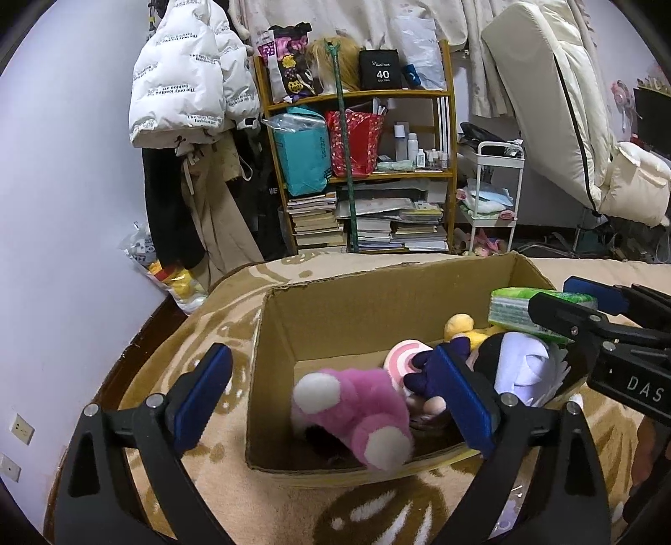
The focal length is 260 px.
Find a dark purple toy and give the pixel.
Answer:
[428, 369]

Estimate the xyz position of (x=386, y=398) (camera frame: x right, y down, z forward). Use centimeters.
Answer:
(2.7, 6.1, 11.5)

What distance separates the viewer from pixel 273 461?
12.8 centimetres

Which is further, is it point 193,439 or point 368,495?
point 368,495

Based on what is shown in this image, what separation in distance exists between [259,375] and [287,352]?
0.324ft

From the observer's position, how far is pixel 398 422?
0.325 ft

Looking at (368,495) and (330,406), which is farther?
(368,495)

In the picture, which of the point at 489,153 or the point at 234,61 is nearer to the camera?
the point at 234,61

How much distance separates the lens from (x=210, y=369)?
0.275 ft

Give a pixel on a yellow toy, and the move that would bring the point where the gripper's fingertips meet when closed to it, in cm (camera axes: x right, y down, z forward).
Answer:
[461,325], offset (10.6, 0.7, 5.9)

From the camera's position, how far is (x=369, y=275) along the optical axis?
0.21m

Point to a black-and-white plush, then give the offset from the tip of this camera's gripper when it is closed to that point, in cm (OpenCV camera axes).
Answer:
(520, 361), offset (10.3, 1.3, -2.3)

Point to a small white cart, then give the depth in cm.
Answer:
(495, 197), 80.3 cm

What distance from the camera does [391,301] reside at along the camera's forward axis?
0.744 feet

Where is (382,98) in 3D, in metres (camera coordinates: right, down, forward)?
(0.188, -0.651, 0.788)

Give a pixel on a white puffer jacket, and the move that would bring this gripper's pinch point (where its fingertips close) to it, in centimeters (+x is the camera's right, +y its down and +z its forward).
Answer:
(185, 80), offset (-38.9, -54.9, 32.8)

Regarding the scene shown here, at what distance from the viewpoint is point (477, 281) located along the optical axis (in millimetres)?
224

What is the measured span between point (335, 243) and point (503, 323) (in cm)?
94.3

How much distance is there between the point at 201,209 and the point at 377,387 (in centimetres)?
94.8

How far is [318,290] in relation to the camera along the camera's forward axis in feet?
0.70

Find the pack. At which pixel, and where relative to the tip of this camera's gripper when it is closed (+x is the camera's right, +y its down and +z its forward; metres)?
[509, 312], offset (0.120, -0.009, 0.013)

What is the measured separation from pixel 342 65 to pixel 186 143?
23.89 inches

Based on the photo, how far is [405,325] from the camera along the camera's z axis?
246 mm
